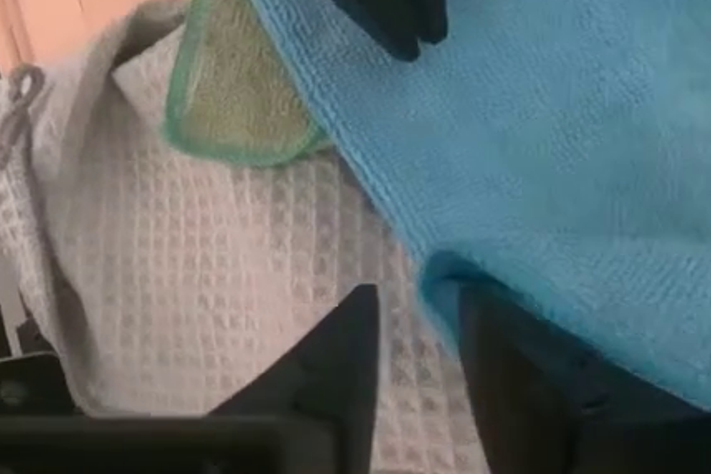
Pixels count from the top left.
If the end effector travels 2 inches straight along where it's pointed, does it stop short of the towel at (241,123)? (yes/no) Yes
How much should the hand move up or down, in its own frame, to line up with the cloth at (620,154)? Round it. It's 2 centimetres up.
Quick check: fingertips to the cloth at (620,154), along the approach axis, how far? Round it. Looks like 4 centimetres.
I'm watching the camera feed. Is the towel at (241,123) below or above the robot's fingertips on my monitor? In the frame, the towel at (241,123) is above the robot's fingertips.
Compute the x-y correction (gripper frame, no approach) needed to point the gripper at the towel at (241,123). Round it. Move 5 centimetres to the left and 2 centimetres up.
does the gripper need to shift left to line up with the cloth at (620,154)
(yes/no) No
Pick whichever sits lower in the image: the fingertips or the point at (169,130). In the image, the fingertips appear lower than the point at (169,130).
